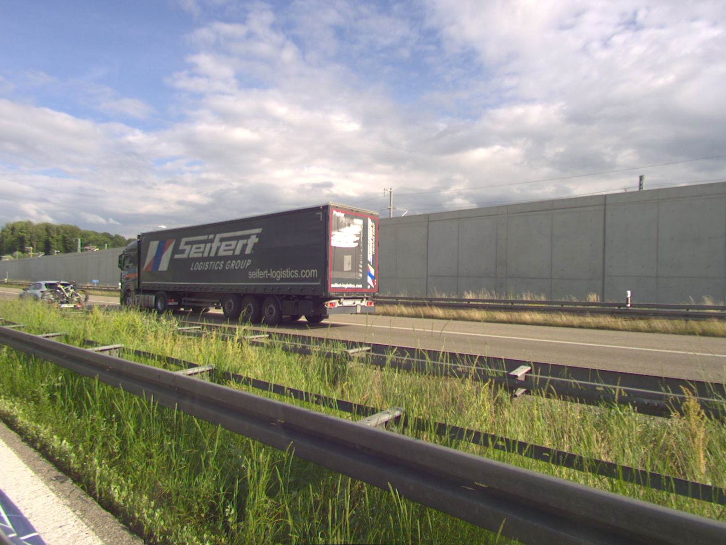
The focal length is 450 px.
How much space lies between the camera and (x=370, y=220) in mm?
13107

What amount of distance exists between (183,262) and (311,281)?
327 inches

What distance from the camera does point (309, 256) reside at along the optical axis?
14.8m

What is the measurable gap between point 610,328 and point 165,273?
18564 millimetres

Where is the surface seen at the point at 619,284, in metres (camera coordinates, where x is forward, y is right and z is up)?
(21.80, 12.12, -0.57)

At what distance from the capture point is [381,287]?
506 inches

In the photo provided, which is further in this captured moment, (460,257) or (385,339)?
(460,257)

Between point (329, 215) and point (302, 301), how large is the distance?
3.10 metres

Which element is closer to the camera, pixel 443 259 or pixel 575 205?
pixel 575 205

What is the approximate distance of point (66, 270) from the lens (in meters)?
73.2

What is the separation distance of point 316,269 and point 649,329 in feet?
37.1

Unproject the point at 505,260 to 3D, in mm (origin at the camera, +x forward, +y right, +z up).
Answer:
(25383, 7892, 670)

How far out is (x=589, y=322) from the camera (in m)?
16.9

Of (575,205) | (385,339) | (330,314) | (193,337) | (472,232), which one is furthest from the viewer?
(472,232)

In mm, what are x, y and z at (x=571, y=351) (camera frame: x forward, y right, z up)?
(10483, 4748, -1749)

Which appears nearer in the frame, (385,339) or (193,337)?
(193,337)

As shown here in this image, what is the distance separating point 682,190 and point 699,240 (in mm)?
2284

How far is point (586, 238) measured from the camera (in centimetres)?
2274

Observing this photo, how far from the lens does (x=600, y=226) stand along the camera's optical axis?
881 inches

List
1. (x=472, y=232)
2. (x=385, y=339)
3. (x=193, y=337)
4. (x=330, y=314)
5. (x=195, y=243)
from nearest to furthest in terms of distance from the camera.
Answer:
1. (x=193, y=337)
2. (x=385, y=339)
3. (x=330, y=314)
4. (x=195, y=243)
5. (x=472, y=232)

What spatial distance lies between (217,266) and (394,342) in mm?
9591

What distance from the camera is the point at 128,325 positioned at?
753 cm

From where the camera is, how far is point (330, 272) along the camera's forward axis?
1409 cm
